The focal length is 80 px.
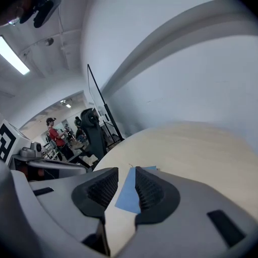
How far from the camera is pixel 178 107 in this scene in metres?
0.66

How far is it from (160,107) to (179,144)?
0.54 meters

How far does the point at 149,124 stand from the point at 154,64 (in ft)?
2.57

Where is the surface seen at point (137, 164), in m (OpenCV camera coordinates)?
(0.051, 0.218, 0.436)

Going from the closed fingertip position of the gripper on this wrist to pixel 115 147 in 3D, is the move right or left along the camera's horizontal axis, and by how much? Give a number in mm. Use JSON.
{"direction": "left", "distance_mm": 120}

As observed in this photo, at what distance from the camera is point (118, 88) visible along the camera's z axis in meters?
1.31

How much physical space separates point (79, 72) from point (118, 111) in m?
2.66

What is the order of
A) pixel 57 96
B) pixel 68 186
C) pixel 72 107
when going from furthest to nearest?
1. pixel 72 107
2. pixel 57 96
3. pixel 68 186

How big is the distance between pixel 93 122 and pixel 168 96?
2.737ft

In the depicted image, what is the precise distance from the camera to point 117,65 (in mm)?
814

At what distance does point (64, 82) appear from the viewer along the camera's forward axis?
2.12 m

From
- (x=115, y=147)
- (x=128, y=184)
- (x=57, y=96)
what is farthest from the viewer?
(x=57, y=96)

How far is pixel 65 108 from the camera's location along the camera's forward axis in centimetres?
362.0

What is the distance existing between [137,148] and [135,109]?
0.81 meters

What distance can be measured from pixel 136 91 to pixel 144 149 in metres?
0.83

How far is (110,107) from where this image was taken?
2.04 metres

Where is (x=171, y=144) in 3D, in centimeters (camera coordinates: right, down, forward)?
(28.7, 10.6, 47.4)

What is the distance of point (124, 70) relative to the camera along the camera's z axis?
2.989ft

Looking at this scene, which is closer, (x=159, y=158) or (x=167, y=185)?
(x=167, y=185)

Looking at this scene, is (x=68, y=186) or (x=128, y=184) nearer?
(x=68, y=186)

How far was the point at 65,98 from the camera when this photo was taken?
2264 mm

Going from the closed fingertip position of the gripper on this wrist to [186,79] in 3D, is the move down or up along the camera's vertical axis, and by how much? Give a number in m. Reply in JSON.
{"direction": "up", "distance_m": 0.453}

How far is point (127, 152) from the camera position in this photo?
59.2 cm

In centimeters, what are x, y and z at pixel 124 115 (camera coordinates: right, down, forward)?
(-10.5, -28.5, 166.9)

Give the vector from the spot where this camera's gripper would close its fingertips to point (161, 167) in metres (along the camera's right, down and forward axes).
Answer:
(0.182, 0.146, 0.251)

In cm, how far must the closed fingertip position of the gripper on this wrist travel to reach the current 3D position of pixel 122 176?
36.3
